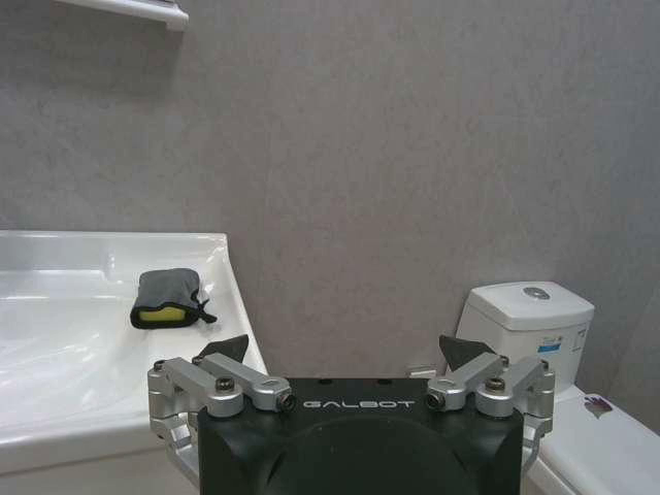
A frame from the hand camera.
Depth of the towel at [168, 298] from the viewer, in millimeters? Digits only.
607
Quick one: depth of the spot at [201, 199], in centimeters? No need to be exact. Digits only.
81
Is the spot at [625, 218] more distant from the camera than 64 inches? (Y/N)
N
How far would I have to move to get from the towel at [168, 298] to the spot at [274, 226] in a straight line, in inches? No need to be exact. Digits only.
13
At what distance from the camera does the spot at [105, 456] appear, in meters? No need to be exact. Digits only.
0.40
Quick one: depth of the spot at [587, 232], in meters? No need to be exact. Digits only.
1.24
